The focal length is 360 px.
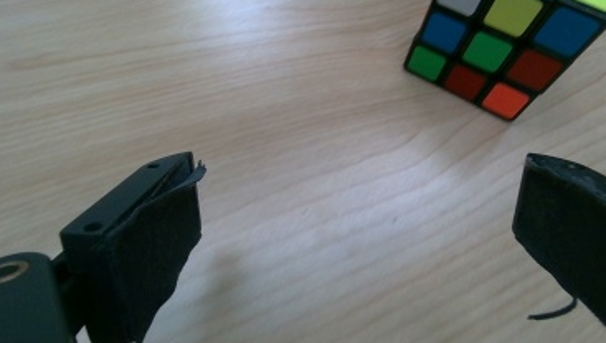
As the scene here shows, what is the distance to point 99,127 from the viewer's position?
0.146m

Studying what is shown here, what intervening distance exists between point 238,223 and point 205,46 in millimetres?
90

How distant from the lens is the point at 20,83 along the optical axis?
155 mm

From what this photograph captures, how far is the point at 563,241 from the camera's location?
0.226ft

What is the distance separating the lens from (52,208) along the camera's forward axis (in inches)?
5.10

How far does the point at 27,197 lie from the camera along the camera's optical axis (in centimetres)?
13.1

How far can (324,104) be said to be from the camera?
0.156 meters

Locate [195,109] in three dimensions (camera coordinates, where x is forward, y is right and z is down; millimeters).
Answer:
(152, -45, -26)

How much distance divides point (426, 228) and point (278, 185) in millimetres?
58

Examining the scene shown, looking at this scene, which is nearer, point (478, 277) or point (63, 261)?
point (63, 261)

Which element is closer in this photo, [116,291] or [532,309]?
[116,291]

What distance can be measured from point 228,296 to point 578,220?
9.7cm

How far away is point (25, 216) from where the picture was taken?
0.419 feet

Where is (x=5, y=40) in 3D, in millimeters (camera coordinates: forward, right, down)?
(166, -134, -59)

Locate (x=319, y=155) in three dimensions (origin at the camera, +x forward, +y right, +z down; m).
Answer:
(0.144, 0.007, -0.006)

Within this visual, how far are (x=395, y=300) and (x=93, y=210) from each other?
0.093 metres

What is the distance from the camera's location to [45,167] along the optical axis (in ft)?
0.449

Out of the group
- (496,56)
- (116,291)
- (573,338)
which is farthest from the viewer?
(496,56)

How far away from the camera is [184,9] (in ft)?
0.593

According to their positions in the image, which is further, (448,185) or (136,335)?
(448,185)

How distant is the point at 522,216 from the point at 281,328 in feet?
0.252

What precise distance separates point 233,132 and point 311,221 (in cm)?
4.9

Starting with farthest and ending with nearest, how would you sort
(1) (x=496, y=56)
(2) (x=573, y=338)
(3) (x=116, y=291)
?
(1) (x=496, y=56), (2) (x=573, y=338), (3) (x=116, y=291)
